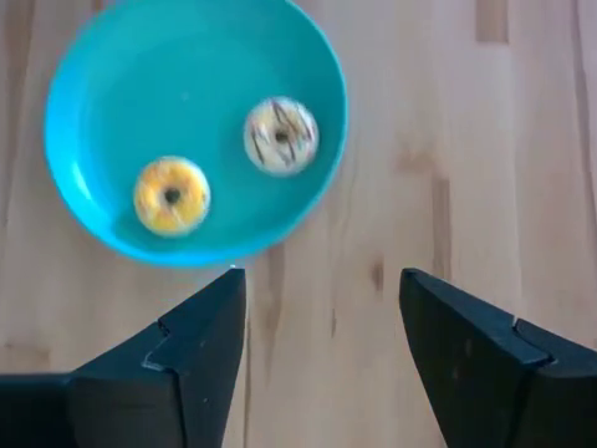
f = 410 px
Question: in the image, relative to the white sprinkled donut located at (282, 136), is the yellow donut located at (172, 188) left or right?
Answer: left

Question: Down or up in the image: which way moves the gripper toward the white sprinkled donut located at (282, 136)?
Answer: up

